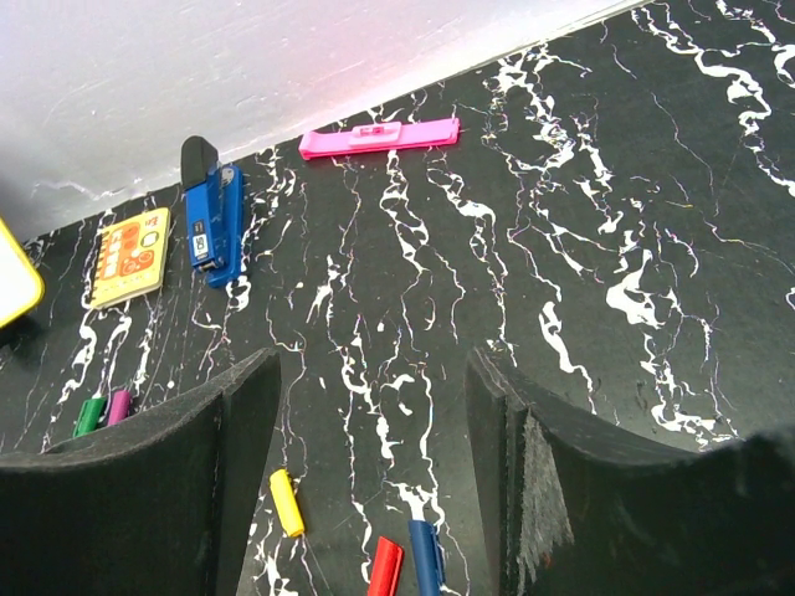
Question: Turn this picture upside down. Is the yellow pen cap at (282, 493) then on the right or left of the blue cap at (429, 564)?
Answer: right

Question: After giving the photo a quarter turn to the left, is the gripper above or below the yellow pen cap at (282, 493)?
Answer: above

